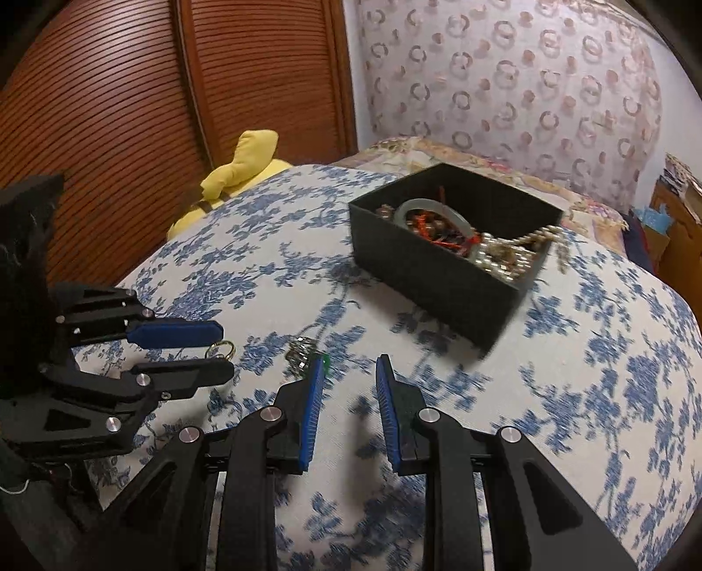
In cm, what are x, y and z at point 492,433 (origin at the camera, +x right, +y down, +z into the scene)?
(7.8, 7.4, 11.8)

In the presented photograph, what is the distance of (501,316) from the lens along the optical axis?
12.7 cm

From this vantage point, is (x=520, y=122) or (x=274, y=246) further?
(x=520, y=122)

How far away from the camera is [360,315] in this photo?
18.6cm

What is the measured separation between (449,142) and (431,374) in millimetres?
2120

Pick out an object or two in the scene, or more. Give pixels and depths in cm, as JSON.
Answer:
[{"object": "black jewelry box", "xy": [443, 268], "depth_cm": 14.4}]

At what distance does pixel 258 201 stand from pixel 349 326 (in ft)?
0.826

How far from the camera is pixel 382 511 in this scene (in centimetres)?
9.9

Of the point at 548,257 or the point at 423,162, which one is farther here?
the point at 423,162

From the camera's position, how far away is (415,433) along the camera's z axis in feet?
0.241

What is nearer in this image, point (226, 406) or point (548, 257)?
point (226, 406)

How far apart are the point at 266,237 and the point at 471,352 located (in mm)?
222

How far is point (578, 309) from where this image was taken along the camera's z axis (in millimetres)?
162

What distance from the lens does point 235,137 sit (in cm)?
74.8

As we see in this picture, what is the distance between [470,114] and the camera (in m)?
1.482

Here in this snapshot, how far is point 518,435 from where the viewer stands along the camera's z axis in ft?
0.206

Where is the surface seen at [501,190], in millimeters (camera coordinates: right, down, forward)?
(134, -93, 198)

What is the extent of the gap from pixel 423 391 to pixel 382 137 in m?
2.343
